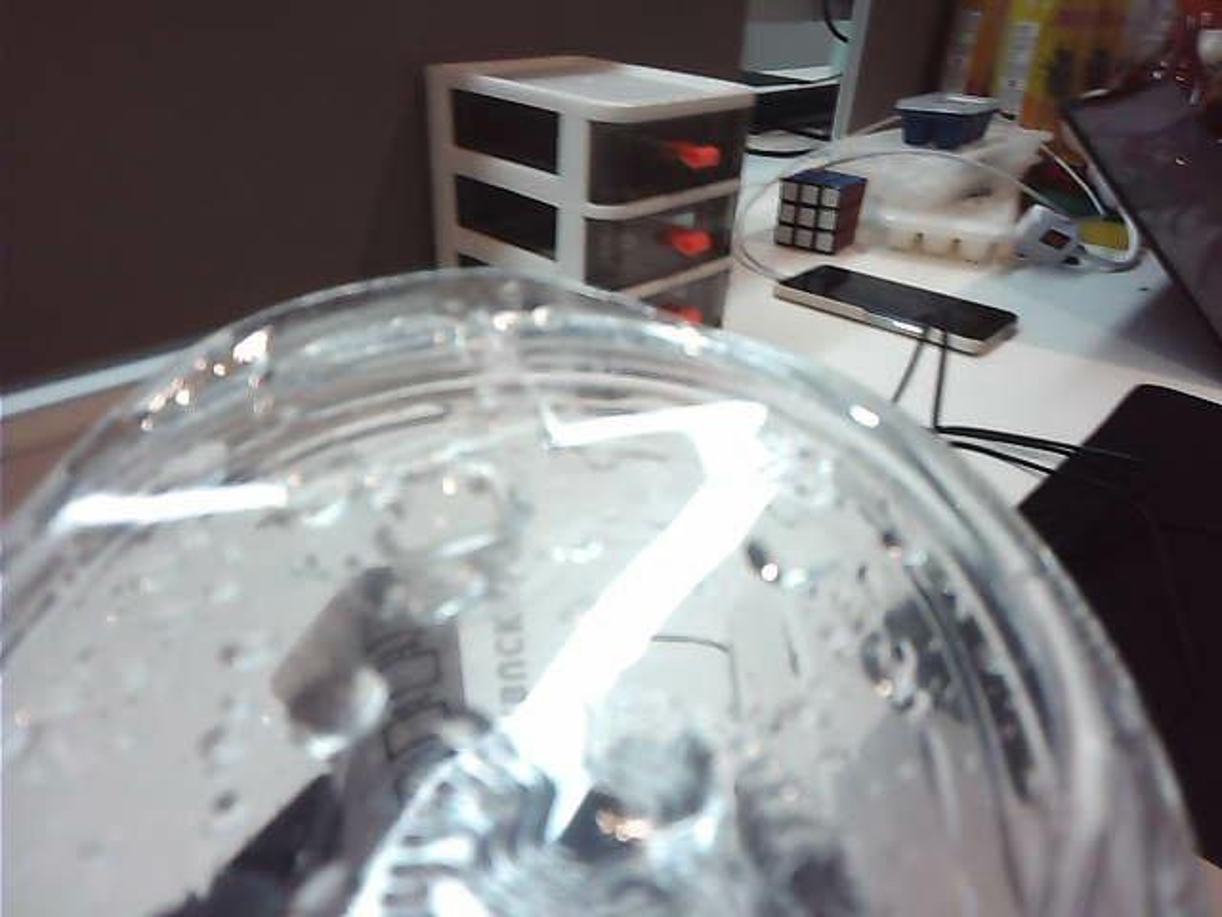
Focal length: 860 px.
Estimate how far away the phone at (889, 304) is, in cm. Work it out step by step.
Physical size ≈ 16.2 cm
Endpoints: (791, 278), (1007, 337)
Size in the image = sqrt((1007 - 791)^2 + (337 - 278)^2) = 224 px
Distance = focal length * physical size / size in the image = 860 * 16.2 / 224 = 62.2 cm
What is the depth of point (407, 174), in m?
0.547
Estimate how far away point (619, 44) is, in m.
0.636
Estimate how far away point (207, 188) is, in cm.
46.9
